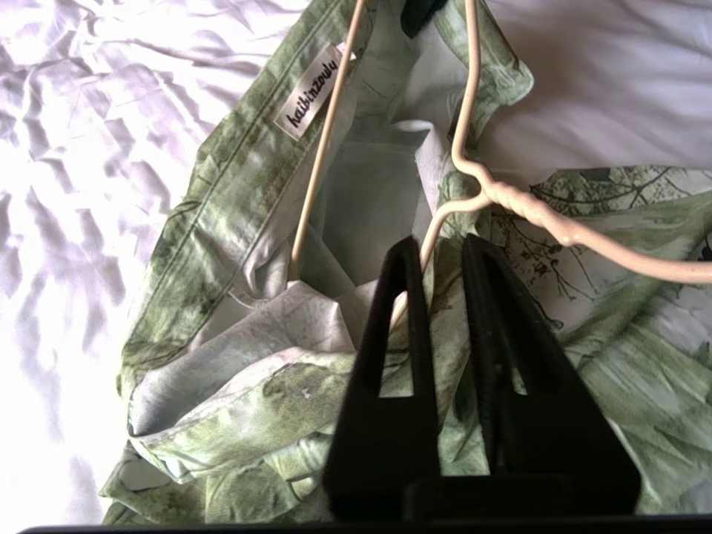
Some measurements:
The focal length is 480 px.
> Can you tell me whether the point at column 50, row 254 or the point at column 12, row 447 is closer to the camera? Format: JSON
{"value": "point at column 12, row 447"}
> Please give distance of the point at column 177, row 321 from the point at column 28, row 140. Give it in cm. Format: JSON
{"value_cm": 35.1}
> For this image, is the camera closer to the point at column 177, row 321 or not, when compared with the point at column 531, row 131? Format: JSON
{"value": true}
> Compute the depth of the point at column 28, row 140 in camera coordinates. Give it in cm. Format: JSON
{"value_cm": 46.9}
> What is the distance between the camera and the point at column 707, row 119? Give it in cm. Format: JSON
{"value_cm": 29.8}
